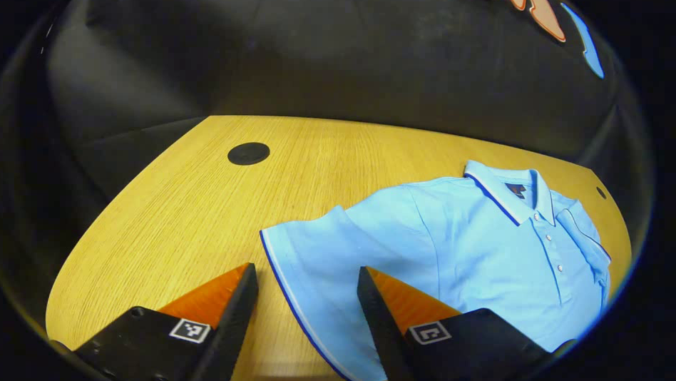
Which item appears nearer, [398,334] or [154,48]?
[398,334]

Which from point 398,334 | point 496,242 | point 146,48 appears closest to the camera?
point 398,334

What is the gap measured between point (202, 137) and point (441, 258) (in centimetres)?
31.4

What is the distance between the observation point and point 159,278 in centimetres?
10.8

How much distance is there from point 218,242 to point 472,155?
13.45 inches

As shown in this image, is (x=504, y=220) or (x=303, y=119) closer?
(x=504, y=220)

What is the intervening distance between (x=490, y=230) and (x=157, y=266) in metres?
0.28

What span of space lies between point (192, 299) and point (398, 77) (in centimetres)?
35.5

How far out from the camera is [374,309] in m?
0.10

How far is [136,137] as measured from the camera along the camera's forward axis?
30.5 cm

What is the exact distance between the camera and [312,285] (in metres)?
0.13

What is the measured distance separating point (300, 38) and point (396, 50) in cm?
13.3

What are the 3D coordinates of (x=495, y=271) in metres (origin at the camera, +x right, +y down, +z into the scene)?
(0.131, 0.075, 0.143)

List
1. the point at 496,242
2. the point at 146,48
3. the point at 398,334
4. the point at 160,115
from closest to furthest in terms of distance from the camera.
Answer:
the point at 398,334
the point at 496,242
the point at 146,48
the point at 160,115

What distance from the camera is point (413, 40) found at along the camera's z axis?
0.24 m

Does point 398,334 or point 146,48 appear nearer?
point 398,334

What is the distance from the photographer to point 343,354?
0.311ft

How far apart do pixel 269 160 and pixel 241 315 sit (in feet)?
0.58

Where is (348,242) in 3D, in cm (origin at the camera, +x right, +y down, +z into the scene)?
(0.8, 4.2, 16.1)

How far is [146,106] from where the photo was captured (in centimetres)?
27.2

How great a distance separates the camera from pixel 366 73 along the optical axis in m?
0.28

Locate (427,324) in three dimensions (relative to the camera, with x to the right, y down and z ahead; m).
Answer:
(0.038, 0.061, 0.072)

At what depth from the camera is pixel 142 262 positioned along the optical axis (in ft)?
0.37
